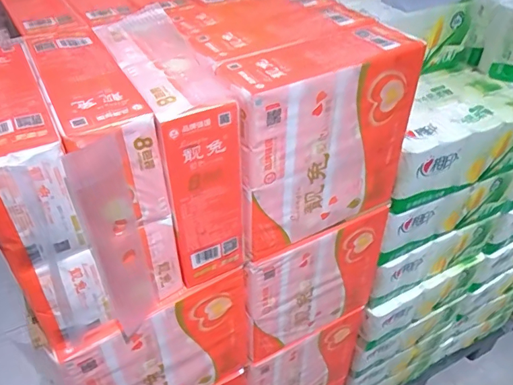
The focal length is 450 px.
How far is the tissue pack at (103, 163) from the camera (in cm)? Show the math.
Edge pixels: (64, 30), (148, 315)
Actual size ≈ 38.9 cm
Apparent size = √((148 - 64)² + (315 - 30)²) = 297 px
Distance = focal length · actual size / apparent size = 450 · 38.9 / 297 = 58.9 cm
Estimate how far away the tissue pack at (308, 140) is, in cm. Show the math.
Edge pixels: (424, 42), (251, 259)
Actual size ≈ 40.3 cm
Apparent size = √((424 - 251)² + (259 - 42)²) = 278 px
Distance = focal length · actual size / apparent size = 450 · 40.3 / 278 = 65.2 cm
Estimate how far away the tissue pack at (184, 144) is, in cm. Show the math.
Edge pixels: (143, 9), (235, 268)
Actual size ≈ 39.5 cm
Apparent size = √((235 - 143)² + (268 - 9)²) = 275 px
Distance = focal length · actual size / apparent size = 450 · 39.5 / 275 = 64.6 cm
